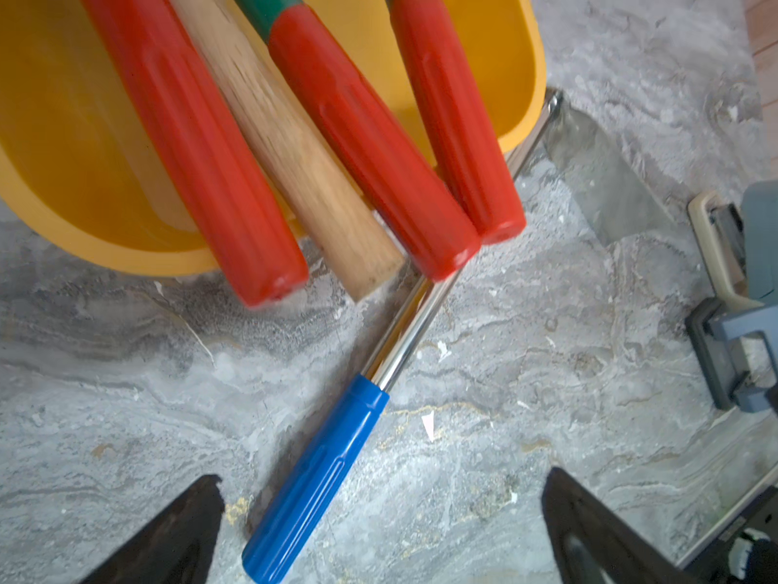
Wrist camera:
Move the jaws to point at the blue grip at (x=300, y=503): how far each way, in millimeters?
The sideways and vertical offset from the gripper's axis to the blue grip is 42 mm left and 80 mm down.
How far ahead of your fingertips is the blue grip, counting only the way the gripper faces, in millimeters?
The remaining forward travel before the fingers are even with the blue grip is 46 mm.
